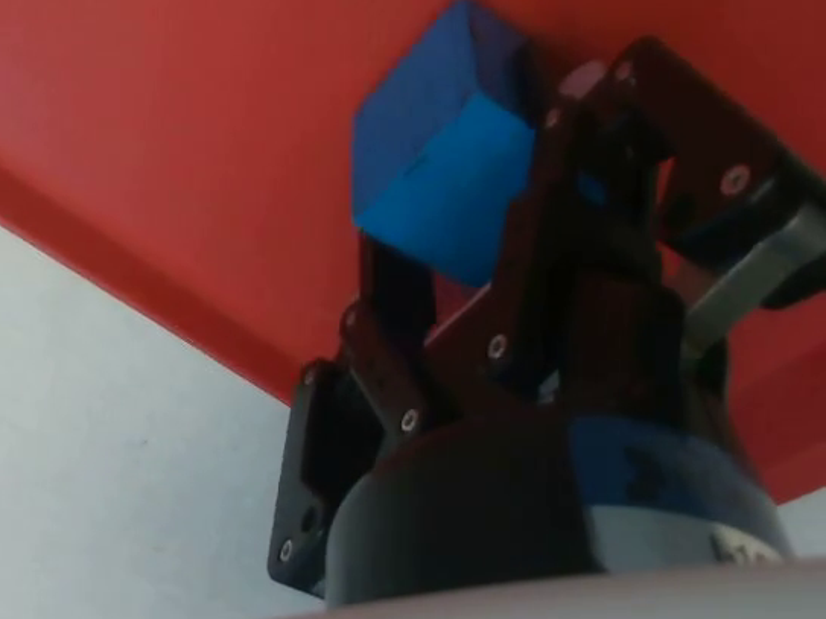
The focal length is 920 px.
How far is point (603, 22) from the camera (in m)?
0.254
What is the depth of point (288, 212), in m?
0.301
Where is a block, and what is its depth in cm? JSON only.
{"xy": [438, 165], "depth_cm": 22.2}
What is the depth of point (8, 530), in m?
0.428
